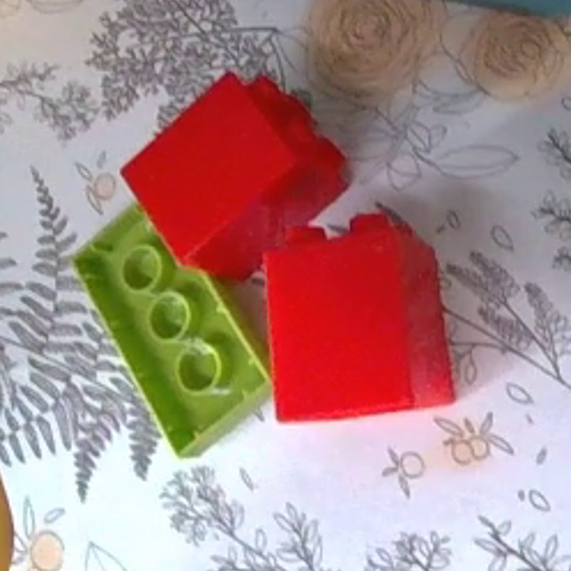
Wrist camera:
<question>After turning this image 90 degrees to the right, is the lime green lego at pixel (199, 367) in the bottom or top half?</question>
<answer>top</answer>
<question>Suppose two copies of the lime green lego at pixel (199, 367) slid sideways at the same speed in opposite directions. Which way, left or right, is the one that exits the photo last going?</question>
<answer>right</answer>
